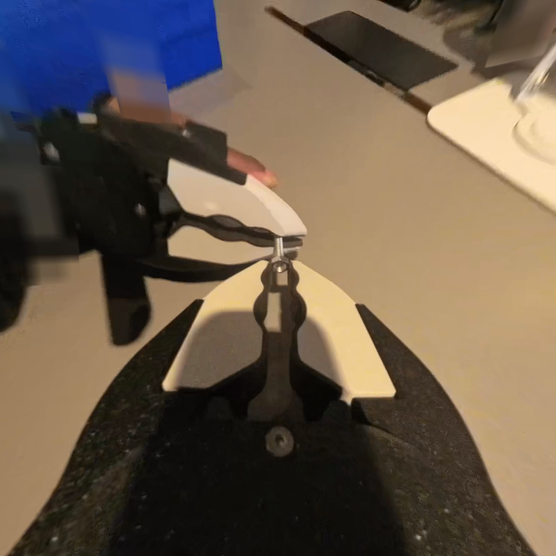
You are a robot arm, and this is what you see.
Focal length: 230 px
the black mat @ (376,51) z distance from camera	352 millimetres
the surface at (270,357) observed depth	174 millimetres
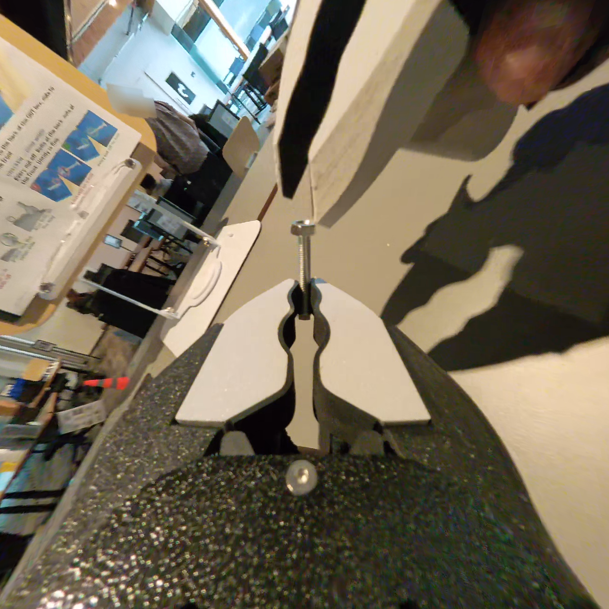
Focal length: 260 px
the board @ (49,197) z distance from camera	319 millimetres
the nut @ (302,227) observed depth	104 millimetres
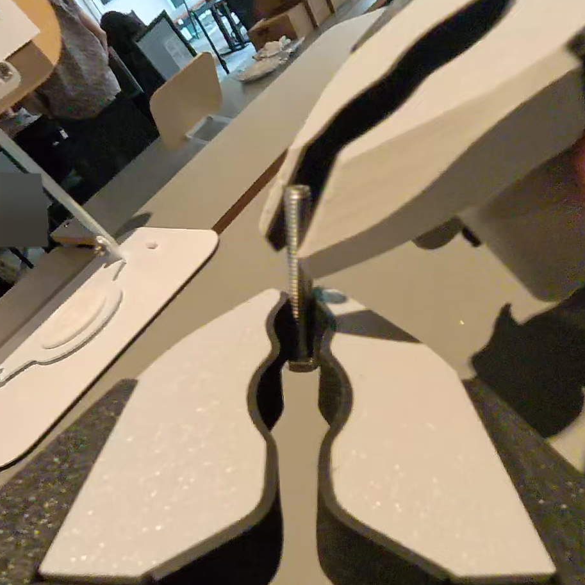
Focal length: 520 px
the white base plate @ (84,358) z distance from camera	360 millimetres
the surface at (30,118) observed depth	3127 millimetres
